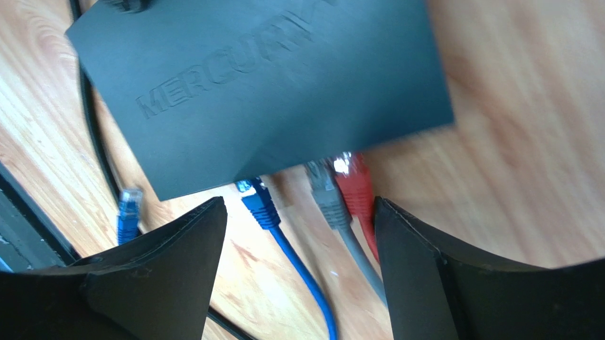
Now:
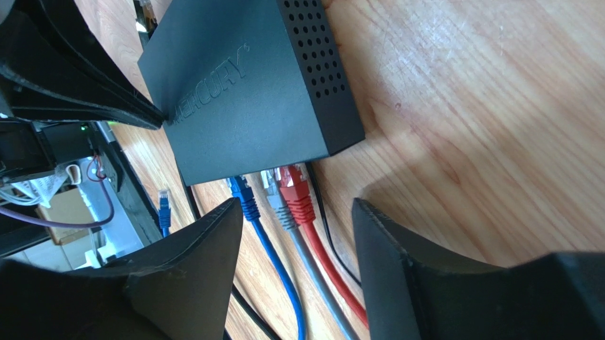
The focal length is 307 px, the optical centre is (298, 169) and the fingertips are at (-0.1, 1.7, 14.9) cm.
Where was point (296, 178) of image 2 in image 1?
[359, 165]
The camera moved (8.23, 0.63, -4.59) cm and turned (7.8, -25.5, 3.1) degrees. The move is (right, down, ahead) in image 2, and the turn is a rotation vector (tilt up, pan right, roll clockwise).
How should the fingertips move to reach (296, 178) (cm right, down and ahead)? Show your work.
Same point in image 1: (359, 165)
Lens distortion: small
Without the rotation = (359, 165) rotated by (-7.8, 25.5, -3.1) degrees = (529, 203)
Disparity in x = 529 - 296 = 233 px
Pixels from centre = 529 - 298 = 231 px
Depth = (focal length × move right - pixels from centre × move ahead) / disparity = (307 × 8.23 - 231 × (-4.59)) / 233 = (2526.61 - (-1060.29)) / 233 = 3586.9 / 233 = 15.4 cm
Right of the camera = (x - centre x) × depth / focal length = (296 - 298) × 15.4 / 307 = -0.1 cm
Down from the camera = (y - centre y) × depth / focal length = (178 - 169) × 15.4 / 307 = 0.5 cm
From the fingertips = (right, down, depth) - fingertips = (-0.1, 0.5, 15.4) - (-0.1, 1.7, 14.9) = (0.0, -1.2, 0.5) cm
Between the fingers? maybe
